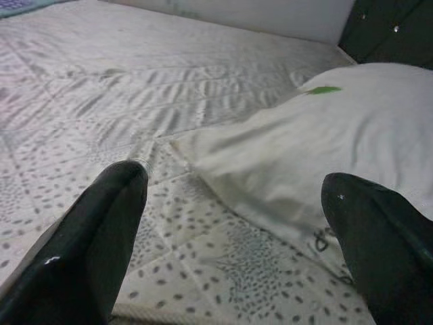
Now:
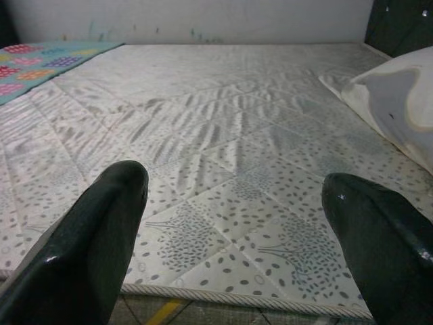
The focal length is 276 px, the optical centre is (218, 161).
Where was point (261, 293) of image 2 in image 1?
[194, 310]
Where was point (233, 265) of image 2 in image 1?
[169, 275]
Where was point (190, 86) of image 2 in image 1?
[156, 61]
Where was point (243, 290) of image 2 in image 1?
[175, 305]
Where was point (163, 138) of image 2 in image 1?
[115, 117]
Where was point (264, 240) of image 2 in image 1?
[207, 249]
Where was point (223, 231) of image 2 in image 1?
[164, 235]
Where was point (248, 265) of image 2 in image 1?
[185, 277]
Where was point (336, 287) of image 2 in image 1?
[273, 307]
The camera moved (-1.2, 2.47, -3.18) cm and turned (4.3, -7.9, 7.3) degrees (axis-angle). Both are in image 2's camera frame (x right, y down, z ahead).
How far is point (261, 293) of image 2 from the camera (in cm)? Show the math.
Same point in image 1: (194, 310)
Lens distortion: small
With the camera's turn undone = (194, 310) rotated by (-4.3, 7.9, -7.3) degrees = (253, 338)
Parallax in y = 338 - 293 = 45 px
Pixels from centre = 338 - 161 = 177 px
Depth = (focal length * move down - pixels from centre * move ahead) / parallax = (276 * 2.47 - 177 * (-3.18)) / 45 = (681.72 - (-562.86)) / 45 = 1244.58 / 45 = 27.7 cm
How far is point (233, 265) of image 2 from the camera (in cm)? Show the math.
Same point in image 1: (169, 275)
Lens distortion: small
With the camera's turn undone = (169, 275) rotated by (-4.3, 7.9, -7.3) degrees = (223, 302)
Parallax in y = 302 - 265 = 37 px
Pixels from centre = 302 - 161 = 141 px
Depth = (focal length * move down - pixels from centre * move ahead) / parallax = (276 * 2.47 - 141 * (-3.18)) / 37 = (681.72 - (-448.38)) / 37 = 1130.1 / 37 = 30.5 cm
